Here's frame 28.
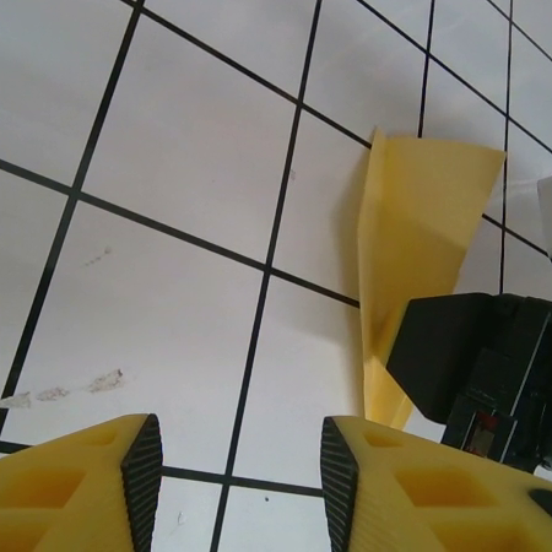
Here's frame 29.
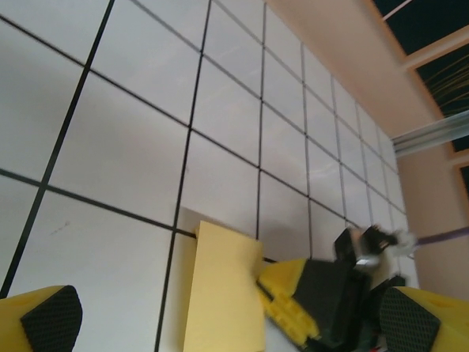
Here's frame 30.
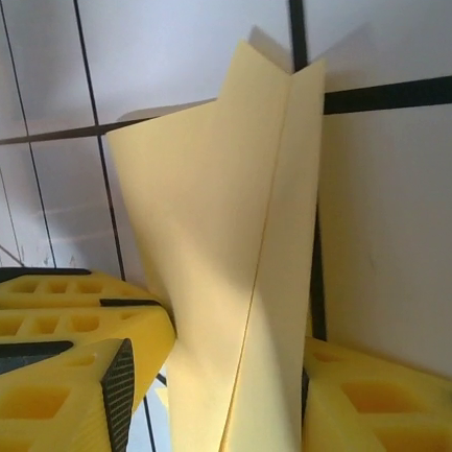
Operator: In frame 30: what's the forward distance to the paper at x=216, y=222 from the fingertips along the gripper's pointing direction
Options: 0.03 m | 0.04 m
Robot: 0.03 m
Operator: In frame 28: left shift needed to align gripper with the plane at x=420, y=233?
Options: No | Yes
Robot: No
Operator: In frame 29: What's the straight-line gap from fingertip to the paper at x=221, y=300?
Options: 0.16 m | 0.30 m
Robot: 0.16 m
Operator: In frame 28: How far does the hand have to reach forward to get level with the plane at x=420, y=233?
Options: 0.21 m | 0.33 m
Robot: 0.21 m
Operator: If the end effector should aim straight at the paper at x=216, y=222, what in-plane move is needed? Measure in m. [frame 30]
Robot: Right 0.00 m, then up 0.02 m
